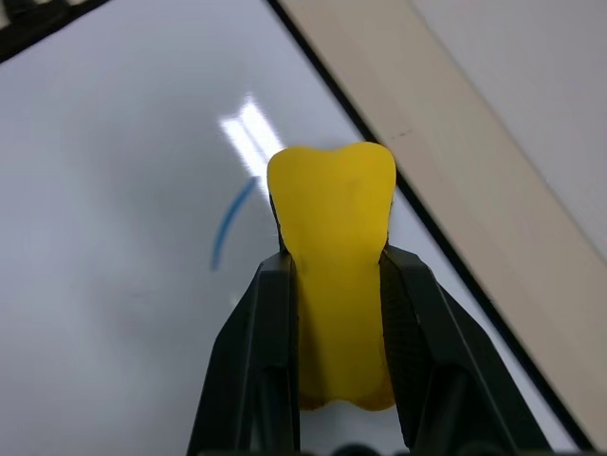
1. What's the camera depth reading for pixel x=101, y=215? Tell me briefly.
That's 12.5 cm.
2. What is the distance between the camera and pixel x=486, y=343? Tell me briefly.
6.5 cm.
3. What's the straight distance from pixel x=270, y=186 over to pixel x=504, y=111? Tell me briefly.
Best guess: 9.2 cm.
